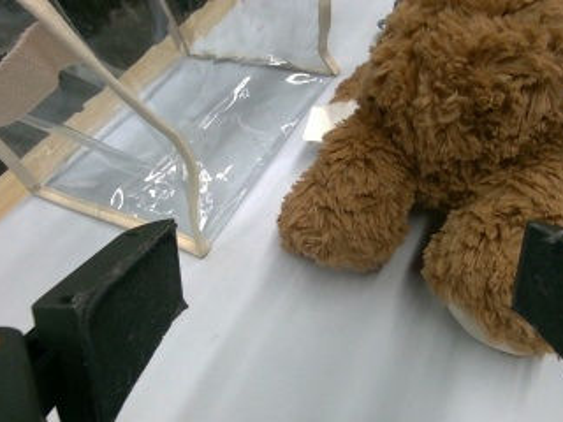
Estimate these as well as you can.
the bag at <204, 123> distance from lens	0.39 m
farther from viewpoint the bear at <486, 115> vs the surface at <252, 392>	the surface at <252, 392>
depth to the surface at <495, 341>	0.18 m
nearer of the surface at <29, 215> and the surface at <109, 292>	the surface at <109, 292>
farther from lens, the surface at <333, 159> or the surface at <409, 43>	the surface at <333, 159>
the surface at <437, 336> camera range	0.22 m
